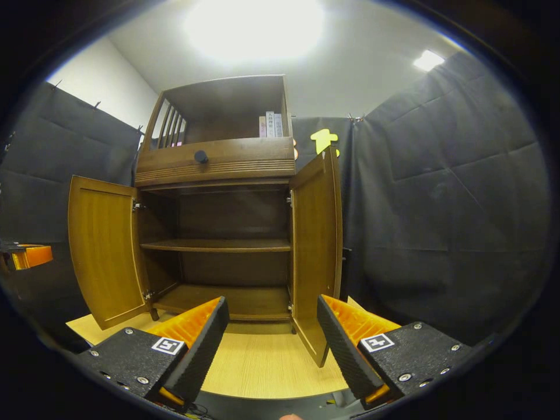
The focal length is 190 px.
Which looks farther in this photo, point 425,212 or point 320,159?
point 425,212

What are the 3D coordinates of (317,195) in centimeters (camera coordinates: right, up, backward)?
(1.3, 0.5, -6.1)

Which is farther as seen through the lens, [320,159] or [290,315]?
[290,315]

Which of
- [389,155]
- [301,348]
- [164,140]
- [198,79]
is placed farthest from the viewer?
[198,79]

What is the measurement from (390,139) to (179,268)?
247 millimetres

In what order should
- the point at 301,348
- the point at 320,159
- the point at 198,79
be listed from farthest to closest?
the point at 198,79 → the point at 301,348 → the point at 320,159

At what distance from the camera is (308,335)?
65mm

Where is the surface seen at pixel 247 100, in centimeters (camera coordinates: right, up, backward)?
(-2.5, 10.3, -12.8)

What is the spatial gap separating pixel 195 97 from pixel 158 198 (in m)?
0.097

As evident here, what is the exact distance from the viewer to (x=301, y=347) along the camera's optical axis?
0.261 ft

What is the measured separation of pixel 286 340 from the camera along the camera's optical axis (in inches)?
3.47

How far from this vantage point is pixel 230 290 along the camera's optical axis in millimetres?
138

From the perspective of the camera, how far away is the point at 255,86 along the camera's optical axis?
112 millimetres

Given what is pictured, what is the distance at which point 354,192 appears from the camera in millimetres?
215

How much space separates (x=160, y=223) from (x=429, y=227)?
0.684 ft

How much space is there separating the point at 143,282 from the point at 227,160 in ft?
0.323

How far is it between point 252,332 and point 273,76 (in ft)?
0.667

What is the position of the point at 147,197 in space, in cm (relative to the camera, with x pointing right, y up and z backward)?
(-8.5, 1.0, -9.9)

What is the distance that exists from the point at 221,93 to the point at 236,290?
18.3cm

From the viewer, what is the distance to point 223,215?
152mm

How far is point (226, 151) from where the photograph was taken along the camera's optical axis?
93 mm

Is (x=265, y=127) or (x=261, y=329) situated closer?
(x=261, y=329)

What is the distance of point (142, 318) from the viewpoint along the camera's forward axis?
85 millimetres
